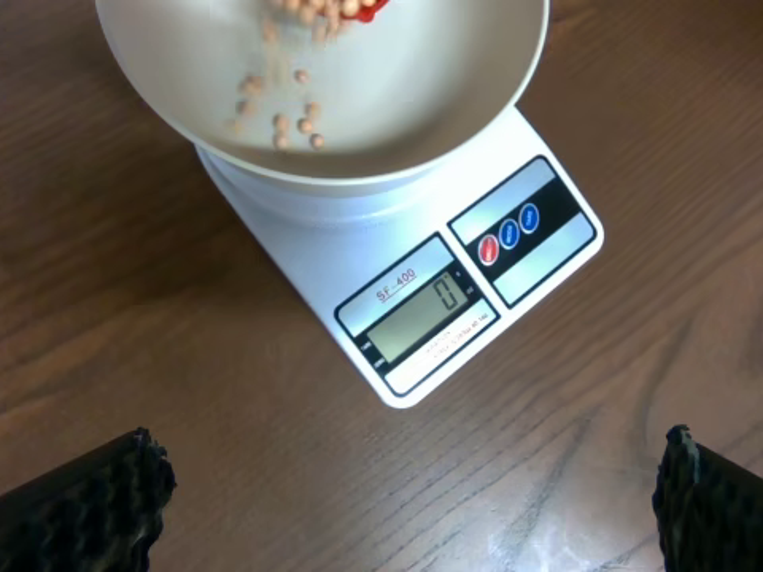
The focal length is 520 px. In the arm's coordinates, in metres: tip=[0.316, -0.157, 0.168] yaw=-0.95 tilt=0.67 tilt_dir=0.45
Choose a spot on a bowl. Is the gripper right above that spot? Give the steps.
Bowl: at (429, 96)
Going straight down, the gripper lands at: (371, 419)
Offset right in the image ≈ 0.023 m
Offset up in the image ≈ 0.157 m
Image right, in the arm's axes = (cos(yaw), sin(yaw)) = (cos(-0.95), sin(-0.95)) = (0.582, -0.813)
Image up, in the arm's axes = (-sin(yaw), cos(yaw)) = (0.813, 0.582)
Move = offset right × image right + offset up × image up = 0.023 × (0.582, -0.813) + 0.157 × (0.813, 0.582) = (0.141, 0.073) m
Target = tip + move = (0.316, -0.157) + (0.141, 0.073) = (0.457, -0.084) m
Length of the move = √(0.141² + 0.073²) = 0.159 m
Lined up (within 0.02 m)? 0.159 ≥ 0.02, so no
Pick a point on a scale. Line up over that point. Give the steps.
Scale: at (541, 270)
Going straight down, the gripper lands at: (371, 419)
Offset right in the image ≈ 0.087 m
Offset up in the image ≈ 0.078 m
Image right, in the arm's axes = (cos(yaw), sin(yaw)) = (cos(-0.95), sin(-0.95)) = (0.582, -0.813)
Image up, in the arm's axes = (-sin(yaw), cos(yaw)) = (0.813, 0.582)
Move = offset right × image right + offset up × image up = 0.087 × (0.582, -0.813) + 0.078 × (0.813, 0.582) = (0.114, -0.025) m
Target = tip + move = (0.316, -0.157) + (0.114, -0.025) = (0.430, -0.182) m
Length of the move = √(0.114² + (-0.025)²) = 0.117 m
Already lined up (within 0.02 m)? 0.117 ≥ 0.02, so no
